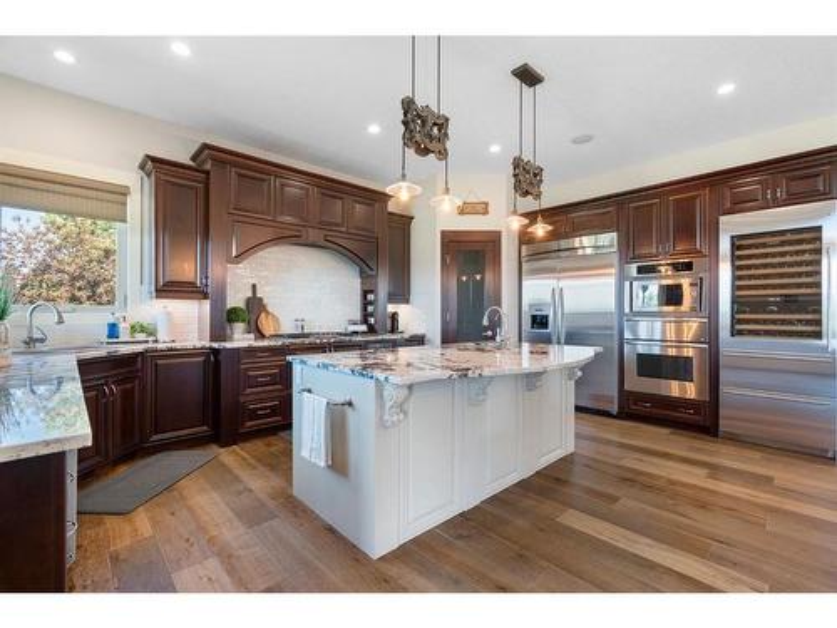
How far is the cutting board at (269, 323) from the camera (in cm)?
412.5
